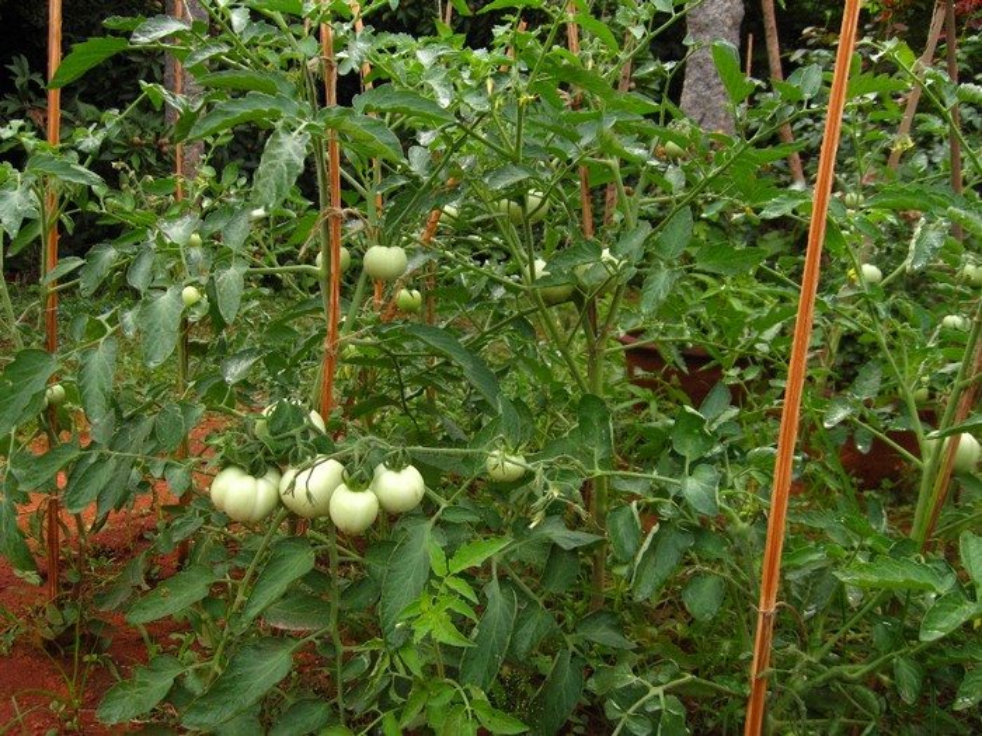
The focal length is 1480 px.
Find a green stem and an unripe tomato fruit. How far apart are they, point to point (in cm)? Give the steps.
Green stem: at (244, 588), depth ≈ 142.2 cm
Unripe tomato fruit: at (244, 494), depth ≈ 130.4 cm
Gap across the image ≈ 10.2 cm
Depth gap = 142.2 − 130.4 = 11.8 cm
Total distance = √(gap across the image² + depth gap²) = √(10.2² + 11.8²) = 15.6 cm
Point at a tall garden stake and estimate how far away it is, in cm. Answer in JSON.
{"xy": [331, 227], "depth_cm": 140.8}
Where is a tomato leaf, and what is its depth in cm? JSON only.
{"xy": [404, 579], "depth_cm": 124.7}
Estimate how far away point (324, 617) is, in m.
1.370
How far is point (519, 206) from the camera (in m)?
1.571
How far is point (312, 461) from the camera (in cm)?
128.2
